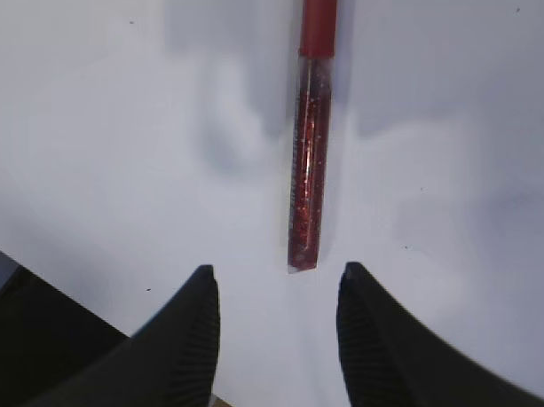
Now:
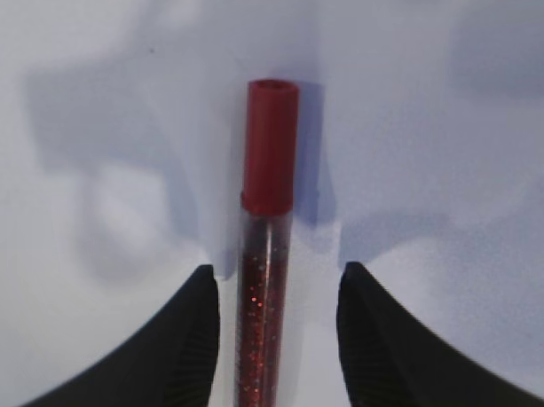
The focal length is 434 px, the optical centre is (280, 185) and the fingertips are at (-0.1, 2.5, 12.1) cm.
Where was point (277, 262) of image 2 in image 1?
[323, 98]
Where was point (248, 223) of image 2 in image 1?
[303, 66]
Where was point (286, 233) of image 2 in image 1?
[329, 76]
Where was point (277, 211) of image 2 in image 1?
[324, 54]
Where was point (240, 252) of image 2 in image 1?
[297, 91]
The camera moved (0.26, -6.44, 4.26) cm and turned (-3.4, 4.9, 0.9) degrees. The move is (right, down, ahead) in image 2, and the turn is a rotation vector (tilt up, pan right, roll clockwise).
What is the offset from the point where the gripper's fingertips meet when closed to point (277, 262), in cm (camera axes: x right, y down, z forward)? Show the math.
Same point in image 1: (323, 98)
Lens distortion: small
Without the rotation = (323, 98) rotated by (3.4, -4.9, -0.9) degrees = (284, 71)
Parallax in y = 71 - 262 = -191 px
Pixels from centre = 71 - 185 = -114 px
Depth = (focal length · move down - pixels from centre · move ahead) / parallax = (434 · (-6.44) - (-114) · 4.26) / (-191) = (-2794.96 - (-485.64)) / (-191) = -2309.32 / (-191) = 12.1 cm
Right of the camera = (x - centre x) · depth / focal length = (277 - 280) · 12.1 / 434 = -0.1 cm
Down from the camera = (y - centre y) · depth / focal length = (262 - 185) · 12.1 / 434 = 2.1 cm
From the fingertips = (right, down, depth) - fingertips = (-0.1, 2.1, 12.1) - (-0.1, 2.5, 12.1) = (0.0, -0.4, 0.0) cm
If I closed now, would that point be between the fingertips? yes
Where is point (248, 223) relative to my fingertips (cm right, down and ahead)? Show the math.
Same point in image 1: (303, 66)
Lens distortion: small
Without the rotation = (303, 66) rotated by (3.4, -4.9, -0.9) degrees = (264, 38)
Parallax in y = 38 - 223 = -185 px
Pixels from centre = 38 - 185 = -147 px
Depth = (focal length · move down - pixels from centre · move ahead) / parallax = (434 · (-6.44) - (-147) · 4.26) / (-185) = (-2794.96 - (-626.22)) / (-185) = -2168.74 / (-185) = 11.7 cm
Right of the camera = (x - centre x) · depth / focal length = (248 - 280) · 11.7 / 434 = -0.9 cm
Down from the camera = (y - centre y) · depth / focal length = (223 - 185) · 11.7 / 434 = 1.0 cm
From the fingertips = (right, down, depth) - fingertips = (-0.9, 1.0, 11.7) - (-0.1, 2.5, 12.1) = (-0.8, -1.5, -0.4) cm
If I closed now, would that point be between the fingertips? maybe
